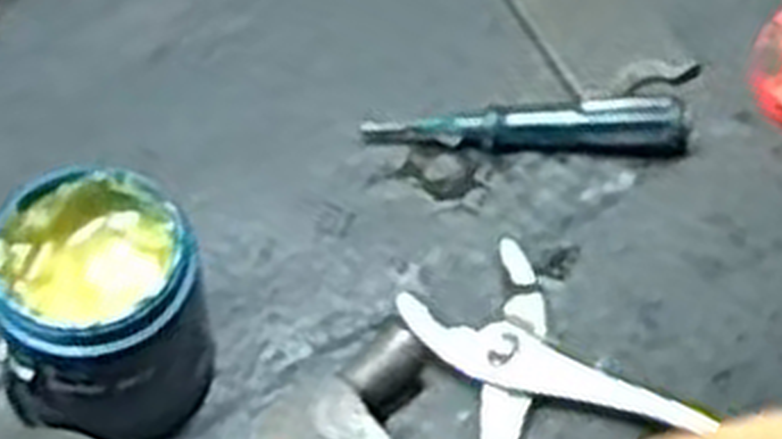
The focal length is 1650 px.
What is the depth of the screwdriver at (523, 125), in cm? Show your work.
Edge pixels: (361, 125), (689, 125)
Physical size across the line of sight: about 17.0 cm
Apparent size = 689 - 361 = 328 px
Depth = focal length * physical size / apparent size = 1650 * 17.0 / 328 = 85.5 cm
